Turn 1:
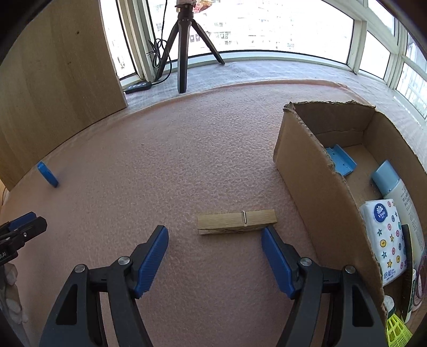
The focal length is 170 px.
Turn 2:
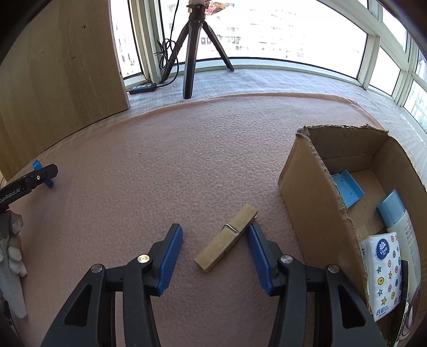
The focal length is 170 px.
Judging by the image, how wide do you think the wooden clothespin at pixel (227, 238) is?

0.5 inches

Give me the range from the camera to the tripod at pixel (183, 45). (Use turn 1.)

8.5 inches

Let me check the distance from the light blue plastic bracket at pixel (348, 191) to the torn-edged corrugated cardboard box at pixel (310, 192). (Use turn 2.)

3.1 inches

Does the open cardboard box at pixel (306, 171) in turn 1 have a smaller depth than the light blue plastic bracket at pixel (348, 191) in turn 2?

yes

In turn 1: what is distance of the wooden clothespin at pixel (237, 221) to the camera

4.6 inches

